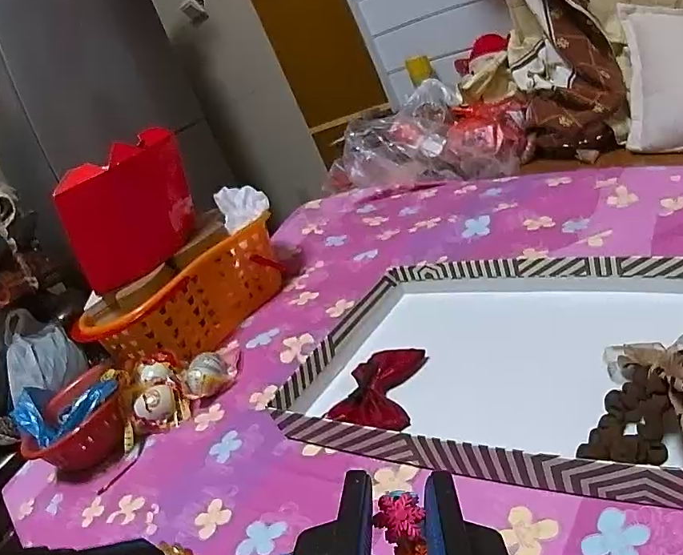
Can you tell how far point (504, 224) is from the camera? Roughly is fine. 63 centimetres.
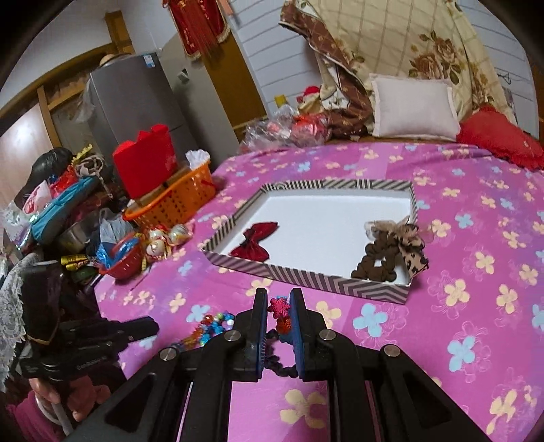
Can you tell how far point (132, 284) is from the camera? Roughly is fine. 43 centimetres.
